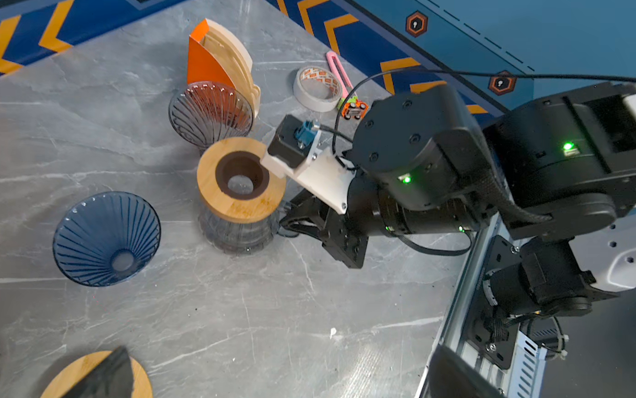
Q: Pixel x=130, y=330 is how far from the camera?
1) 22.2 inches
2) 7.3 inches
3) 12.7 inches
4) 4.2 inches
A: 3
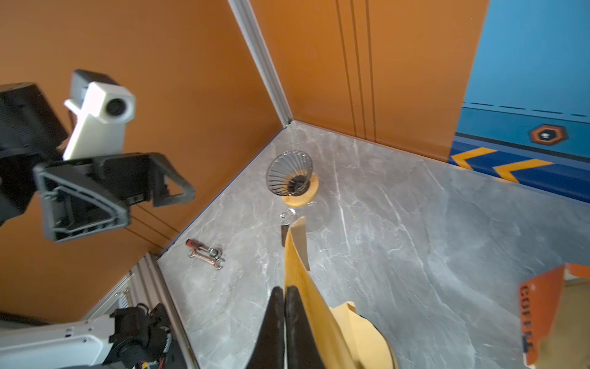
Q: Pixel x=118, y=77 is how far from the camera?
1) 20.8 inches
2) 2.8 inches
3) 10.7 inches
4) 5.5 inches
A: 1
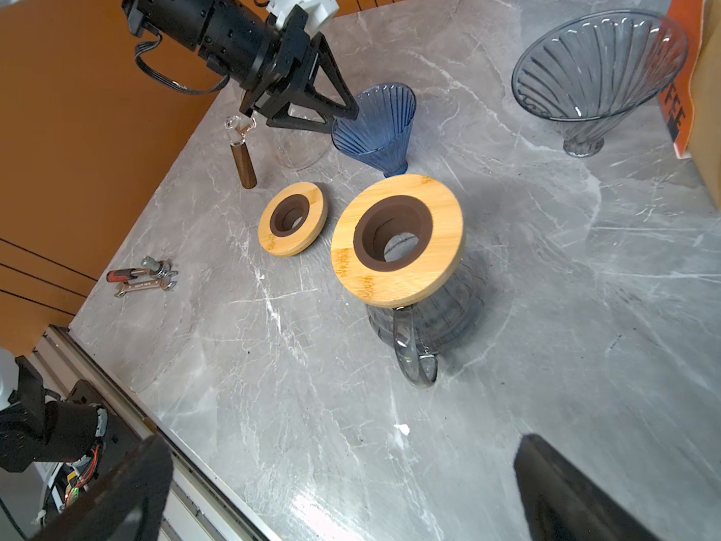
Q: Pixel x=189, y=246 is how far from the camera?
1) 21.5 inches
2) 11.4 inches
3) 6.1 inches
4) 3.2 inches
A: 1
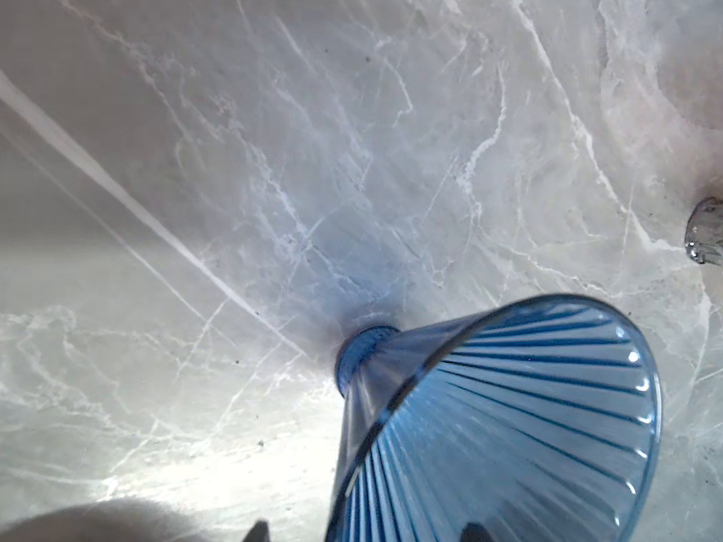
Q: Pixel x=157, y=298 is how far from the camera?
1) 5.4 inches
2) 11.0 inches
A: 1
